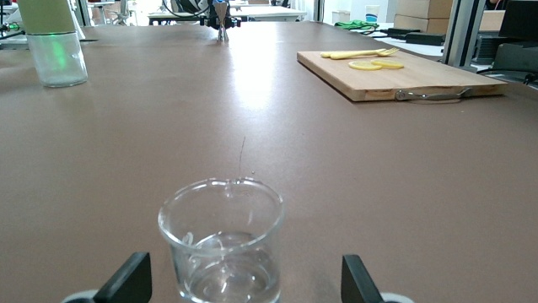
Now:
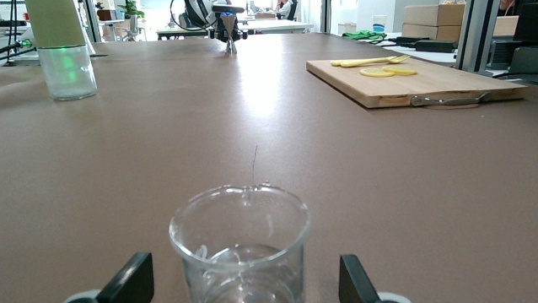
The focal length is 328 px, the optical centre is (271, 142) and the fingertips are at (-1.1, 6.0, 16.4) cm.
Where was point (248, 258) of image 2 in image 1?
[230, 244]
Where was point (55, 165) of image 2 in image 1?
[47, 153]
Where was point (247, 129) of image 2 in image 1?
[236, 120]
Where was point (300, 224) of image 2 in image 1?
[275, 213]
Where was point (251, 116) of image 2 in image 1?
[241, 107]
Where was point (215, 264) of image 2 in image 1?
[200, 249]
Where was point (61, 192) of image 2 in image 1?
[55, 179]
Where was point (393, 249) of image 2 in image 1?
[366, 237]
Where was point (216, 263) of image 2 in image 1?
[200, 249]
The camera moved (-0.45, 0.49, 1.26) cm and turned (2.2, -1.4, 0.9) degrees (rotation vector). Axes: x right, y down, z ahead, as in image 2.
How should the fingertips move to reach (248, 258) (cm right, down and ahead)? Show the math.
In image 1: (230, 244)
Lens distortion: small
With the camera's turn undone = (230, 244) rotated by (-2.2, 1.4, -0.9) degrees = (239, 258)
Parallax in x = 239 − 248 = -9 px, too small to triangulate
Depth by eye ≈ 18.0 cm
Right of the camera = (x − centre x) × depth ÷ focal length = (248 − 271) × 18.0 ÷ 328 = -1.3 cm
Down from the camera = (y − centre y) × depth ÷ focal length = (258 − 142) × 18.0 ÷ 328 = 6.4 cm
Offset = (right, down, depth) − fingertips = (-1.3, 6.4, 18.0) − (-1.1, 6.0, 16.4) = (-0.2, 0.4, 1.6) cm
Between the fingers? no
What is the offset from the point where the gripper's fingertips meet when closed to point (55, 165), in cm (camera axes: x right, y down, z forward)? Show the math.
In image 1: (47, 153)
Lens distortion: small
With the camera's turn undone = (47, 153) rotated by (-2.2, 1.4, -0.9) degrees = (58, 169)
Parallax in y = 169 − 165 = 4 px, too small to triangulate
Depth by eye ≈ 29.8 cm
Right of the camera ≈ -19.9 cm
Down from the camera ≈ 2.1 cm
Offset = (right, down, depth) − fingertips = (-19.9, 2.1, 29.8) − (-1.1, 6.0, 16.4) = (-18.8, -3.9, 13.4) cm
Between the fingers? no
